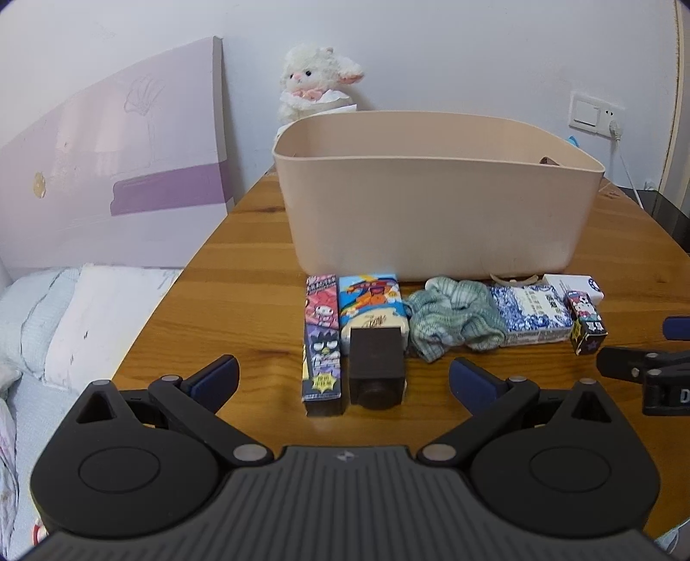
Query: Let me know the depth of the purple-white board seen at column 112, row 173. Round it. Use a full sentence.
Result: The depth of the purple-white board seen at column 112, row 173 is 26 inches.
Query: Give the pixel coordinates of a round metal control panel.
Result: I don't see the round metal control panel anywhere in the frame.
Query: Give a pixel on the green cloth, and its distance along the optical axis in inches.
Result: column 453, row 317, 7 inches
Query: Find the beige plastic bin. Give the pixel, then the depth in inches.
Result: column 436, row 194, 8 inches
Query: Give a pixel on a colourful carton, and its distance along the optical axis in inches.
Result: column 372, row 302, 9 inches
